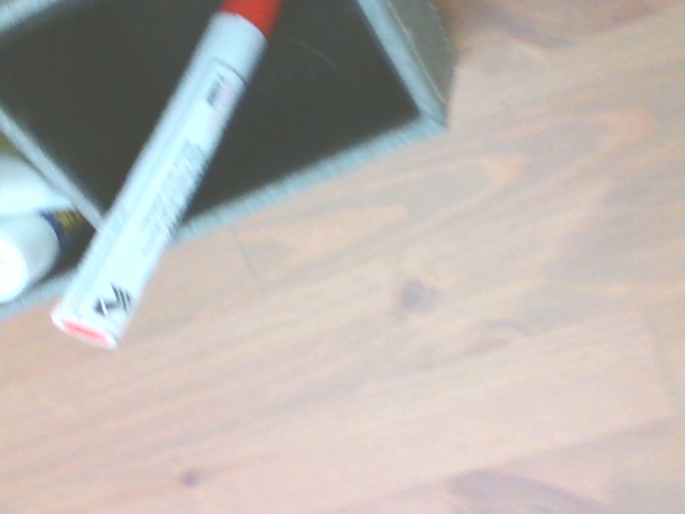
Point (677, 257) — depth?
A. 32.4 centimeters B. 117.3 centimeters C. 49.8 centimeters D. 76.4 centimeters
A.

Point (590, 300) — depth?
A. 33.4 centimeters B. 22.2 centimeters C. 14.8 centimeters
A.

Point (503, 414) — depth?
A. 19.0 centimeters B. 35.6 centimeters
B.

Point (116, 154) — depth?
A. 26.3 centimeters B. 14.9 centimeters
A.

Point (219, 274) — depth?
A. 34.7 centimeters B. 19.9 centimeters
A.

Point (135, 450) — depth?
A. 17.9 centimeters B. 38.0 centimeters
B.

